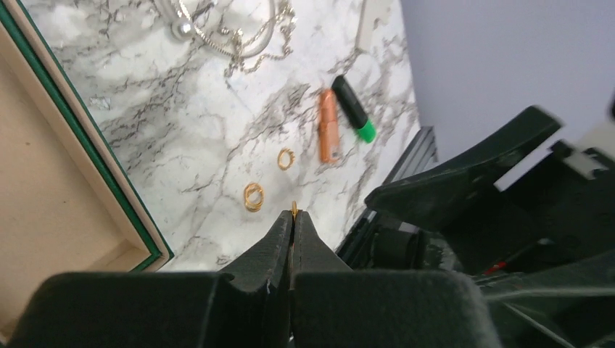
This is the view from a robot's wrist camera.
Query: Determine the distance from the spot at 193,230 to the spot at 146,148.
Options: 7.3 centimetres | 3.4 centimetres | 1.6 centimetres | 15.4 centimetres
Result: 7.3 centimetres
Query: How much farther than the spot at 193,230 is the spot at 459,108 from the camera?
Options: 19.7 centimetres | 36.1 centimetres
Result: 36.1 centimetres
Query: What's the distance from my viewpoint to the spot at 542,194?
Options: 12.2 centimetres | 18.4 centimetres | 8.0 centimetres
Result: 18.4 centimetres
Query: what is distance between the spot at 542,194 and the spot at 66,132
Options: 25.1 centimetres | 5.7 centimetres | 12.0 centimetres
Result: 25.1 centimetres
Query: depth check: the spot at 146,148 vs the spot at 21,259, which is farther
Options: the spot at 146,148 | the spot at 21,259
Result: the spot at 146,148
